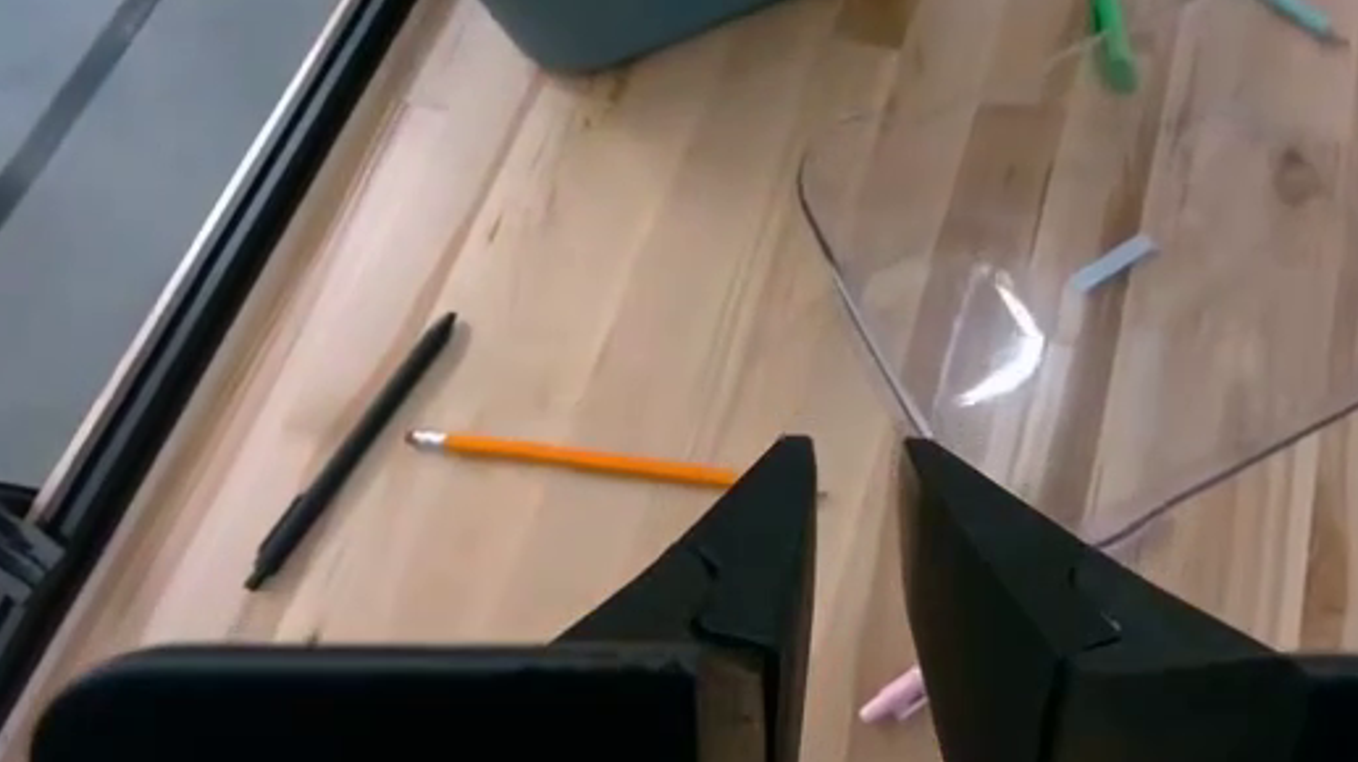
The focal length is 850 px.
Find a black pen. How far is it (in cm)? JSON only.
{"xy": [316, 497], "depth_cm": 37.4}
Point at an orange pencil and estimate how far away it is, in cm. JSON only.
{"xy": [466, 445], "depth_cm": 38.1}
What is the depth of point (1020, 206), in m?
0.405
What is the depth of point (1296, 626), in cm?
33.0
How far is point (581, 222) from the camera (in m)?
0.421
